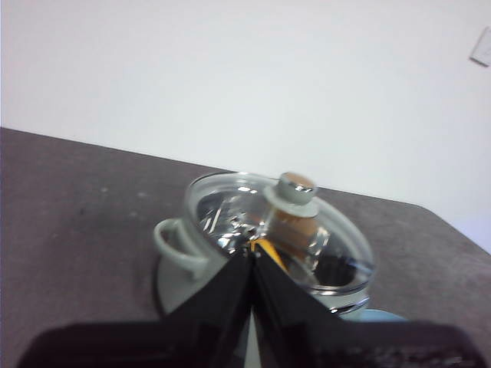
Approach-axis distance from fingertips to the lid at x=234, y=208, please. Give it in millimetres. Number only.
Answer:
336
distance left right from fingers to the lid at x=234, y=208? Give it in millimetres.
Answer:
left: 24
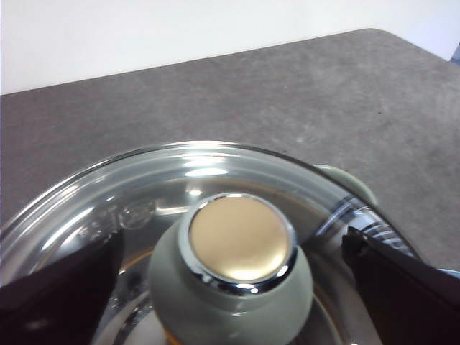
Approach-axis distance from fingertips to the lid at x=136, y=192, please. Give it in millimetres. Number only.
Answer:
95
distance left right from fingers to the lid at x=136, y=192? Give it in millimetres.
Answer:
left: 69
